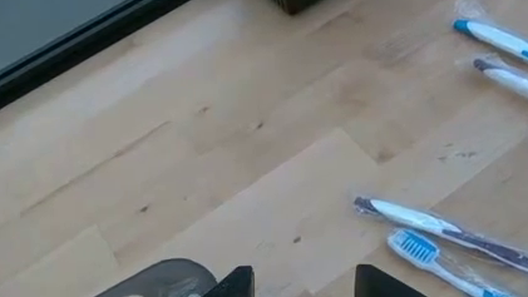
Q: How far am I from the white toothbrush near (415, 248), measured at the fingertips?
A: Approx. 7.1 inches.
